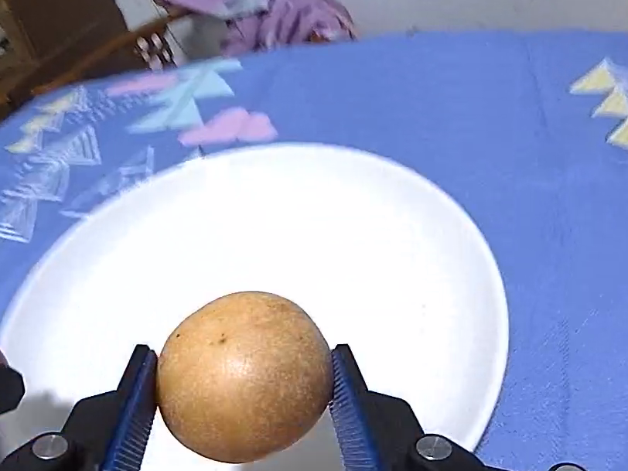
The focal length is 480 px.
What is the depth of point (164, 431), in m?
0.211
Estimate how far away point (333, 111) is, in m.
0.382
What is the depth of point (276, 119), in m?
0.397
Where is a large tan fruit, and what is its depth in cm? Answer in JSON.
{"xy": [243, 377], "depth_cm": 10.1}
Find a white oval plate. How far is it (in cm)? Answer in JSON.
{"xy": [389, 265], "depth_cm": 24.3}
